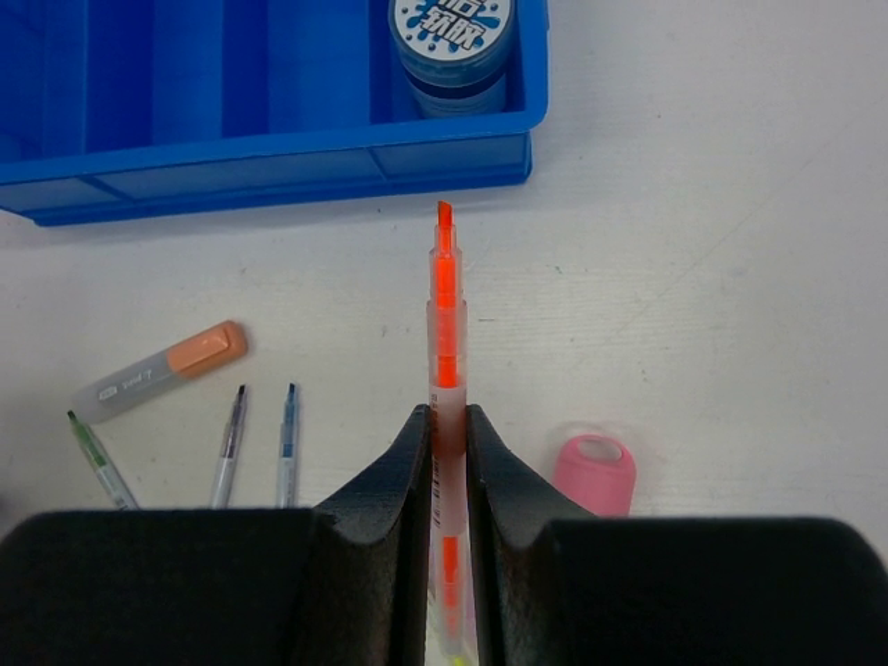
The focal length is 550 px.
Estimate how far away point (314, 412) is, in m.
0.336
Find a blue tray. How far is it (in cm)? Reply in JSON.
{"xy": [146, 107], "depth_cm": 35.5}
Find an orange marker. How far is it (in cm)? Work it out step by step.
Position in the image: (214, 347)
Endpoints: (151, 355), (167, 389)
Span in pixels = √((167 − 151)² + (389 − 355)²) = 38 px
True span ≈ 2.3 cm
Depth = focal length × true span ÷ span in pixels = 550 × 2.3 ÷ 38 = 33.3 cm
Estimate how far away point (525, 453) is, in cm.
32.0
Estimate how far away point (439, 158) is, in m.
0.296
